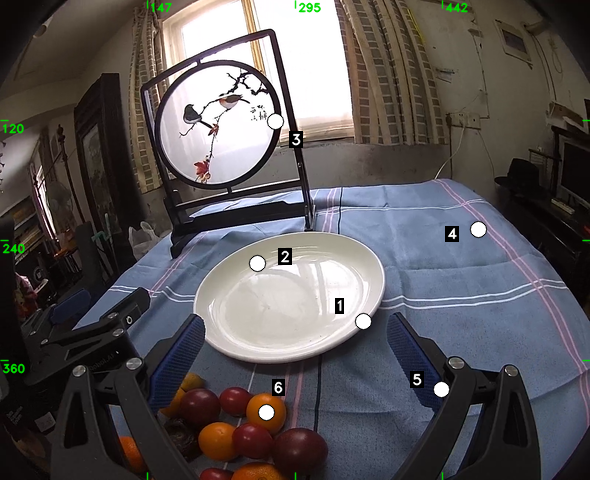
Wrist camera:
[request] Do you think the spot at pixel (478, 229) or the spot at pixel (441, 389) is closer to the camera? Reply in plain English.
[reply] Out of the spot at pixel (478, 229) and the spot at pixel (441, 389), closest to the camera is the spot at pixel (441, 389).
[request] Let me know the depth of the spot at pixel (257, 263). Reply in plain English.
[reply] From the viewpoint of this photo, the spot at pixel (257, 263) is 380 mm away.
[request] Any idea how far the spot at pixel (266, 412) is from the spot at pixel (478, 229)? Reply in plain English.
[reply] The estimated distance from the spot at pixel (478, 229) to the spot at pixel (266, 412) is 455 mm.
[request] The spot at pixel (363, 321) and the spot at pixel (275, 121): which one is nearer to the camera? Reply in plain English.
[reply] Between the spot at pixel (363, 321) and the spot at pixel (275, 121), the one closer to the camera is the spot at pixel (363, 321).
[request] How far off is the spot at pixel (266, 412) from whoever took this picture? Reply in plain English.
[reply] From where the picture was taken, the spot at pixel (266, 412) is about 150 mm away.
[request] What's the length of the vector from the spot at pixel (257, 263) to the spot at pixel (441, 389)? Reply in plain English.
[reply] distance from the spot at pixel (257, 263) to the spot at pixel (441, 389) is roughly 345 mm
